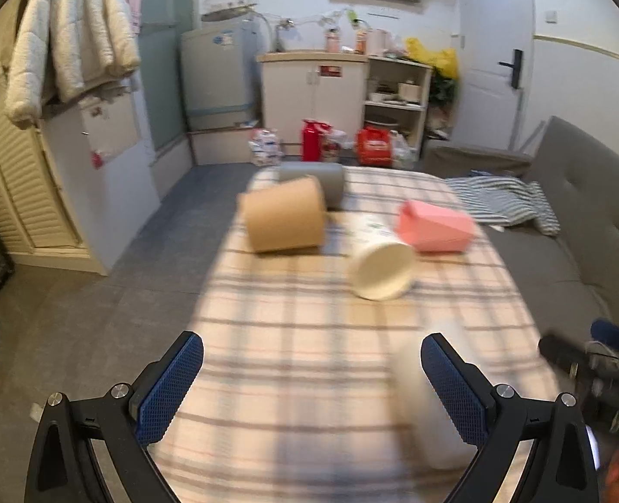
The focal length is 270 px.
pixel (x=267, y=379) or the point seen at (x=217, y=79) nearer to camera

Pixel (x=267, y=379).

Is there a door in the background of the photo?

Yes, there is a white door with a dark handle in the background.

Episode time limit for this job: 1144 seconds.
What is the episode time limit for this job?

The episode time limit is 1144 seconds.

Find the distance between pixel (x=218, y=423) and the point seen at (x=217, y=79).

195.4cm.

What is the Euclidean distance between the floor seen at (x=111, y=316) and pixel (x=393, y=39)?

238.3cm.

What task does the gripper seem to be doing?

Picking up or tidying tipped-over cups

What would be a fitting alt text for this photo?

A gripper's two jaws reach over a table in a home, where several cups or cup-like containers lie on their sides.

